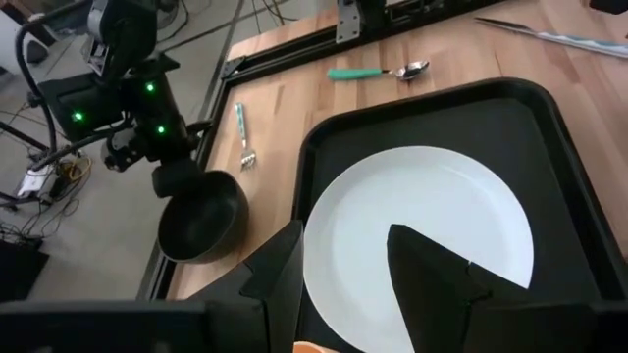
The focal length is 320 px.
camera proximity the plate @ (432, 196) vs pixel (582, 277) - Pixel (582, 277).
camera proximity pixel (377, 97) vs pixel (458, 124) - Pixel (458, 124).
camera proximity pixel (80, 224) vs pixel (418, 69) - Pixel (418, 69).
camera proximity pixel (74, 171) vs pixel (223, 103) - Pixel (223, 103).
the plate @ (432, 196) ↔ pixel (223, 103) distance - 57.3 cm.
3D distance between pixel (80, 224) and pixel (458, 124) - 305.4 cm.
